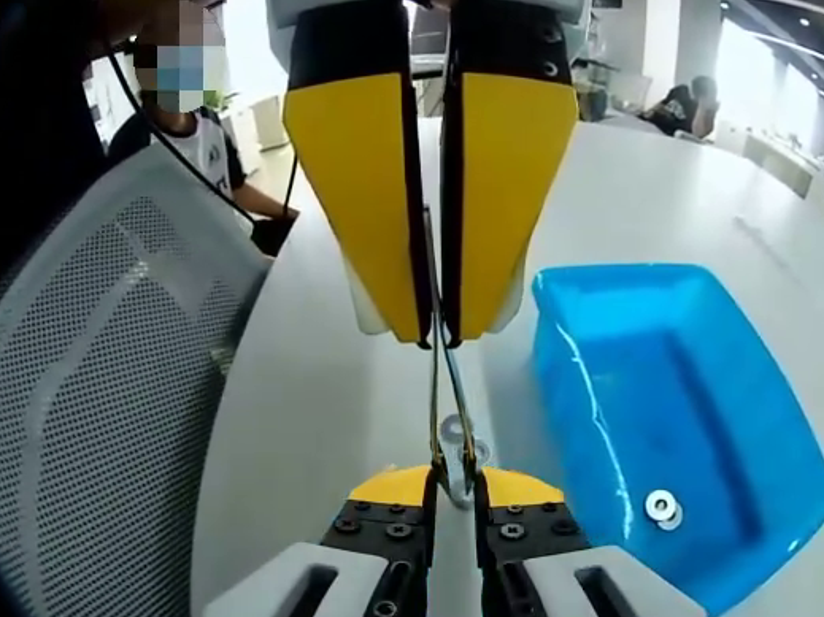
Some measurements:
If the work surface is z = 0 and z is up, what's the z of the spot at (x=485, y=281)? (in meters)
~0.116m
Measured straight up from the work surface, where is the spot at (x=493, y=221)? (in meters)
~0.125m
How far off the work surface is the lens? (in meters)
~0.151m
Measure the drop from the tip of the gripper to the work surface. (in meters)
~0.018m
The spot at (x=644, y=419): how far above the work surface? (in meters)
~0.000m
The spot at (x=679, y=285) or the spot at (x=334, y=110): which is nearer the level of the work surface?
the spot at (x=679, y=285)
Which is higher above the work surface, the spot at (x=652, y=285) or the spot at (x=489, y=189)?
the spot at (x=489, y=189)
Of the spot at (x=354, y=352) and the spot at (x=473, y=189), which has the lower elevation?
the spot at (x=354, y=352)
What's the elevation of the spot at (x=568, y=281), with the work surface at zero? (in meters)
~0.048m
